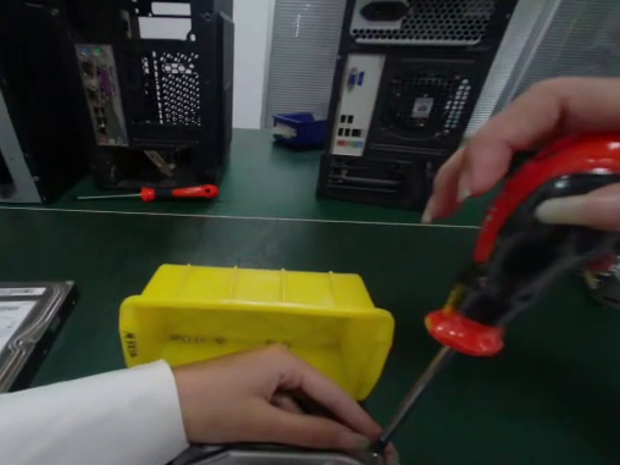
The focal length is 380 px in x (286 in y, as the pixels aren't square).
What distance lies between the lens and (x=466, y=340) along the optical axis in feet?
0.492

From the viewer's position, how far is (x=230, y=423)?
177 millimetres

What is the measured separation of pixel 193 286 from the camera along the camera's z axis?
0.214m

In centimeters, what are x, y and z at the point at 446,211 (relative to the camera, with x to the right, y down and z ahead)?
(4.6, -1.0, 14.3)

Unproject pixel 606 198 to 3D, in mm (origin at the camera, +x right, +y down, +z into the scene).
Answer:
(69, -11, 103)

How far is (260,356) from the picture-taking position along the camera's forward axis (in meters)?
0.204

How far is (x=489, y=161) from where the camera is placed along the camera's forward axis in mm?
114

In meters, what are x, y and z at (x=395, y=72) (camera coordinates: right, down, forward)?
(0.096, -0.247, 0.450)

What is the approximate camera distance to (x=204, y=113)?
474 mm

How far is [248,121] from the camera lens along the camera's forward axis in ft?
9.457

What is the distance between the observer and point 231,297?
211 mm

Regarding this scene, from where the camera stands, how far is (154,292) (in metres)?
0.207
